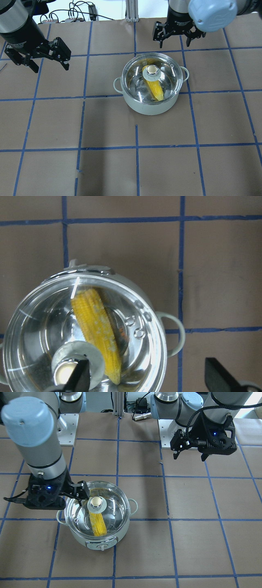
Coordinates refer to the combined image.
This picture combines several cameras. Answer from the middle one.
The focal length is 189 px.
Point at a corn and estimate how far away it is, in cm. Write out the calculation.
Position in the image: (96, 327)
Opposite edges: (81, 291), (120, 381)
Size in the image = sqrt((120 - 81)**2 + (381 - 291)**2) = 98 px
True size ~ 17.9 cm
Distance from the camera = focal length * true size / size in the image = 189 * 17.9 / 98 = 34.5 cm
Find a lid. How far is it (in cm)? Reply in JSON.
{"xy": [41, 335], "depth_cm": 33.3}
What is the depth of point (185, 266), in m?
0.40
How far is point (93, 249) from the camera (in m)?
0.39
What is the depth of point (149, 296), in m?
0.41
